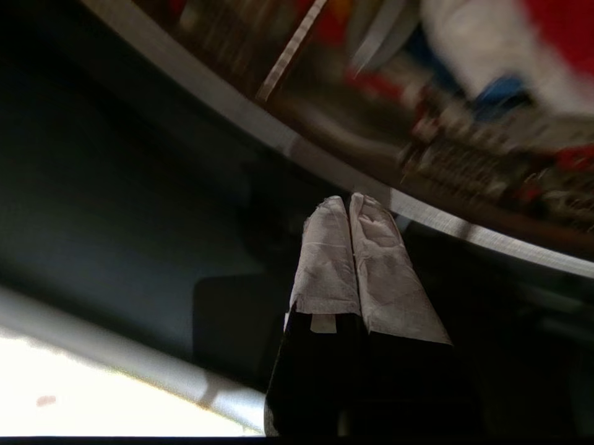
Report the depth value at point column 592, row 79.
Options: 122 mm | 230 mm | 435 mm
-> 230 mm
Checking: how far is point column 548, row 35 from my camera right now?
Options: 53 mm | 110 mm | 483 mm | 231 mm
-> 231 mm
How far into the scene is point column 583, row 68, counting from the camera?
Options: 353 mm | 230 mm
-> 230 mm
